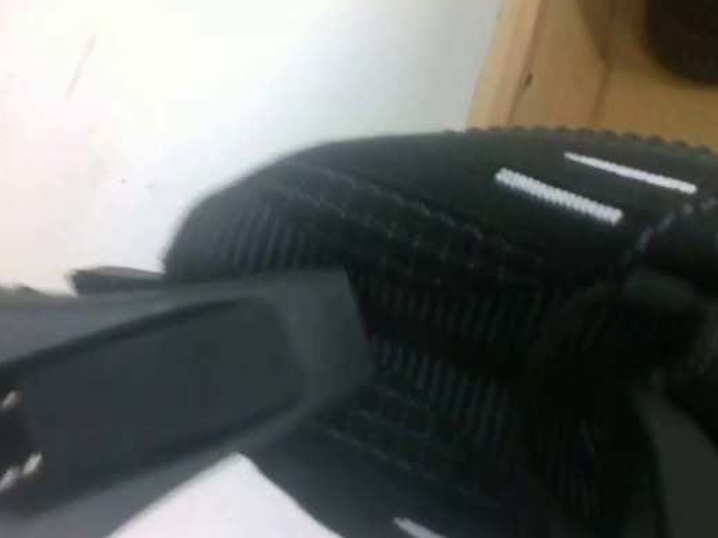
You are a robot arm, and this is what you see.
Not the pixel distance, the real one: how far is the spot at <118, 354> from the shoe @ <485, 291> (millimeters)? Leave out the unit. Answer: 69
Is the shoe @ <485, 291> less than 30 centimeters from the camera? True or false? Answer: true
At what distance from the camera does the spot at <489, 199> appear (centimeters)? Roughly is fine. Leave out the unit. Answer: 16
